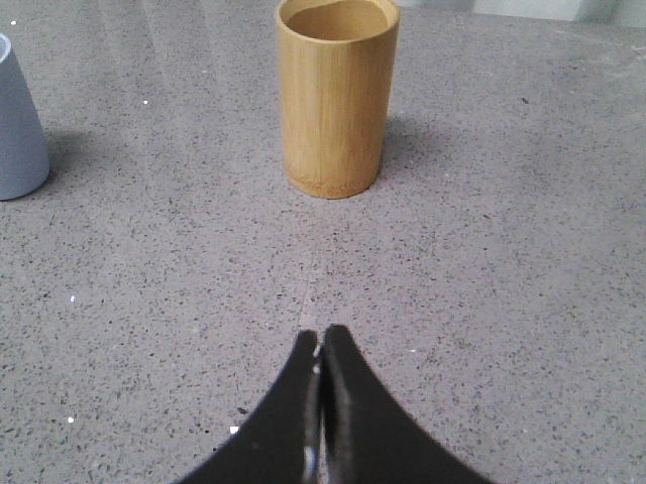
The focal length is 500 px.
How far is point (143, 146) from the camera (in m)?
0.428
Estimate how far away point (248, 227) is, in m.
0.366
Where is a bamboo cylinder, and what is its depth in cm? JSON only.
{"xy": [336, 96], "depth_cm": 32.4}
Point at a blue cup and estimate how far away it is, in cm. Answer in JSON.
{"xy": [17, 122], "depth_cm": 34.7}
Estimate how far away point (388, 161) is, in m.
0.421
